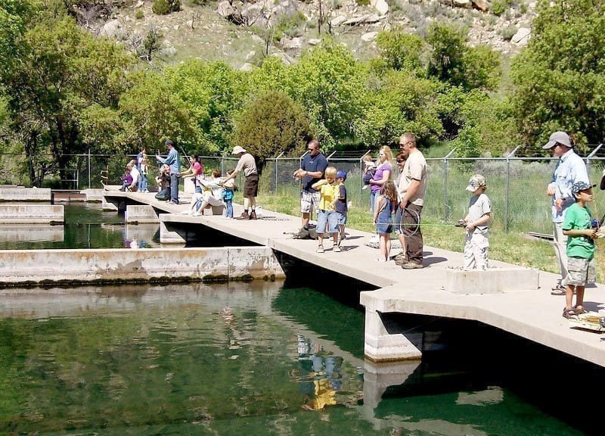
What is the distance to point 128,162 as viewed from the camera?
42906 mm

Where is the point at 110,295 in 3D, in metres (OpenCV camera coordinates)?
(-3.45, 1.39, 14.59)

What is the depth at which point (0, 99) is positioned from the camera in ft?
128

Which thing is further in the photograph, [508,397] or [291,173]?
[291,173]

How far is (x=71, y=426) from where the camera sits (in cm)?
783

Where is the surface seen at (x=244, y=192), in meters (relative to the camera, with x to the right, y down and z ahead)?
(-1.43, -0.63, 20.03)

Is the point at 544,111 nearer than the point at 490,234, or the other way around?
the point at 490,234

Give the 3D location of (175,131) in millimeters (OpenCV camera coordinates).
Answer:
(-6647, -4544, 42594)

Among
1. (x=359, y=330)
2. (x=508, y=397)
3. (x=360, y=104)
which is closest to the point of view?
(x=508, y=397)

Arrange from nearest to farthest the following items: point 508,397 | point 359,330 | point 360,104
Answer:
point 508,397, point 359,330, point 360,104

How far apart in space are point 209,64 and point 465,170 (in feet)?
88.1

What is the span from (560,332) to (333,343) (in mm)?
4031

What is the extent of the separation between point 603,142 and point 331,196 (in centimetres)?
2798

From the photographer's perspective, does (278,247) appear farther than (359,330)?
Yes

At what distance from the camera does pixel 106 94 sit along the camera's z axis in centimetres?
4384

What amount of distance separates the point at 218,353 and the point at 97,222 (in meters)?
18.3

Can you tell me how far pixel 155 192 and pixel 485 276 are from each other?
84.5 feet

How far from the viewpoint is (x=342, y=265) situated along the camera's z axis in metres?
12.9

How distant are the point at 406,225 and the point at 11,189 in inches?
1076

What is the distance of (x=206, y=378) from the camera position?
9.49 meters

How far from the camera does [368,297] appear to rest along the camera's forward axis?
994cm

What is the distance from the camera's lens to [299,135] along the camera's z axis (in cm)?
3772

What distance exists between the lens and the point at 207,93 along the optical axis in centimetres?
4956
